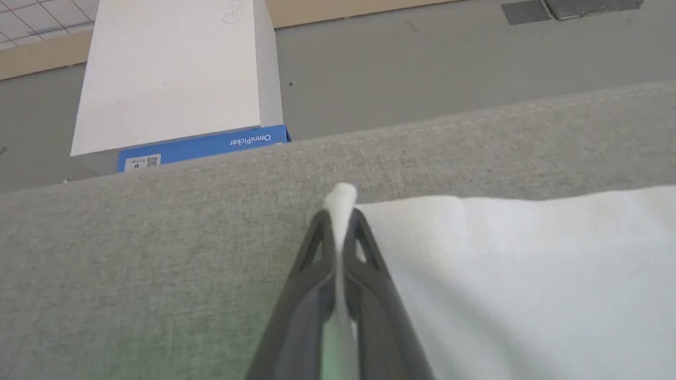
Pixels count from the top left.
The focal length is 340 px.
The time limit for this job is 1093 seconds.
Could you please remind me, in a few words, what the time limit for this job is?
1093 seconds

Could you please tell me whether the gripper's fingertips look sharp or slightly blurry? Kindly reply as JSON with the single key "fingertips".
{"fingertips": "slightly blurry"}

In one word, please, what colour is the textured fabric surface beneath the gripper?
Grey

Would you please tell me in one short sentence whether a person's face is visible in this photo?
No, there is no person's face visible in this photo.

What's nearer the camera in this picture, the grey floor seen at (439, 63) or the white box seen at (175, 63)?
white box

